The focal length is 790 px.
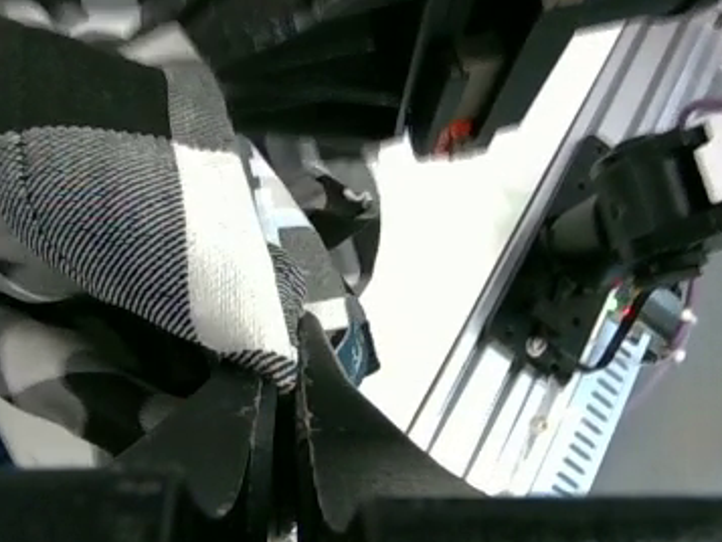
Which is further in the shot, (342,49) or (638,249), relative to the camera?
(638,249)

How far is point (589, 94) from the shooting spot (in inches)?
25.96

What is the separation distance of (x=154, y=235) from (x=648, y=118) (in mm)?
632

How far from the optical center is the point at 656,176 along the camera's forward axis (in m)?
0.474

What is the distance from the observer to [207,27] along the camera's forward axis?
17.4 centimetres

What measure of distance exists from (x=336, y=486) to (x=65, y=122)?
0.248ft

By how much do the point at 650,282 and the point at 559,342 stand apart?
0.083 m

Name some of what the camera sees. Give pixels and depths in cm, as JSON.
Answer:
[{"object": "shirt", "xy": [128, 195], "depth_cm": 11.4}]

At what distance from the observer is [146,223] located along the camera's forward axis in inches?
4.43

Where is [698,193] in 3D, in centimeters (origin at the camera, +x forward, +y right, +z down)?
(46.3, 18.9, -4.4)

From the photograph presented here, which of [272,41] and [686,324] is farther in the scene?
[686,324]

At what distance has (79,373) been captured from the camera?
161 mm

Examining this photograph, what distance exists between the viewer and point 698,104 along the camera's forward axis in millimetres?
699

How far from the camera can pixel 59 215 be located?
4.50 inches

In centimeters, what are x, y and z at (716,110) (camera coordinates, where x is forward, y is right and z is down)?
(70.5, 30.4, -13.9)

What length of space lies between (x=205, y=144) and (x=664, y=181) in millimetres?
403

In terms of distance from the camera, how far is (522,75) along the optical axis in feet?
0.542

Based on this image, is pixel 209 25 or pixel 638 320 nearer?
pixel 209 25
